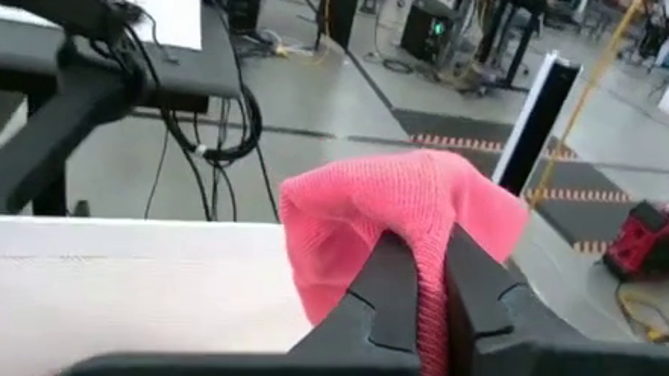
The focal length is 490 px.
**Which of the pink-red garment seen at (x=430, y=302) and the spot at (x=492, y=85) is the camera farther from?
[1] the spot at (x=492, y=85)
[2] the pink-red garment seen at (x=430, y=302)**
[1] the spot at (x=492, y=85)

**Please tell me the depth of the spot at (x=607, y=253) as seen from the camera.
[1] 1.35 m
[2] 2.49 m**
[2] 2.49 m

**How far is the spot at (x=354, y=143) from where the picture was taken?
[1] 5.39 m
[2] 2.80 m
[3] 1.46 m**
[2] 2.80 m

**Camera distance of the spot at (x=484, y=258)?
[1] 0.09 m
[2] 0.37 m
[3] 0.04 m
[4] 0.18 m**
[1] 0.09 m

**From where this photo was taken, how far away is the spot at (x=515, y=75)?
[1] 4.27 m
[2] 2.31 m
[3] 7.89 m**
[1] 4.27 m

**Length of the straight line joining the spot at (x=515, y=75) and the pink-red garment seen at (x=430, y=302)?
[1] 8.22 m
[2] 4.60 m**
[2] 4.60 m

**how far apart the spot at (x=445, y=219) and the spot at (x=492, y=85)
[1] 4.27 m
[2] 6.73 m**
[1] 4.27 m

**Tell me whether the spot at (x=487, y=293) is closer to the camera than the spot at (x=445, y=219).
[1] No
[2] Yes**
[2] Yes

